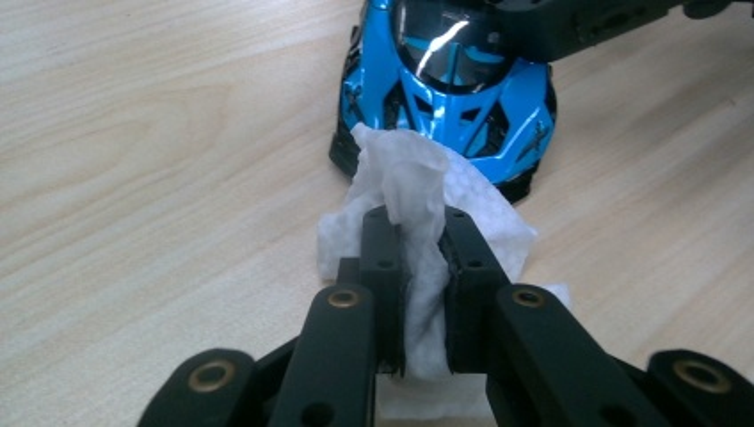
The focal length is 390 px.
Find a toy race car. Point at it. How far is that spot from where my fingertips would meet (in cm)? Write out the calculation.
Where the fingertips would meet: pixel (410, 239), depth ≈ 11.4 cm
Toy race car: pixel (433, 82), depth ≈ 12.0 cm
Ahead = object depth − fingertip depth = 12.0 − 11.4 = 0.6 cm
Right of the fingertips ≈ 0.8 cm
Down from the fingertips ≈ -4.8 cm
Distance = √(ahead² + right² + down²) = √(0.6² + 0.8² + (-4.8)²) = 4.9 cm
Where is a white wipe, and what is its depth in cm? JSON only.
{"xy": [415, 178], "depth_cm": 8.4}
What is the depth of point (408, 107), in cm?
11.7
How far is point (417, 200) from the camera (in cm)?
8.4
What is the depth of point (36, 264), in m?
0.112
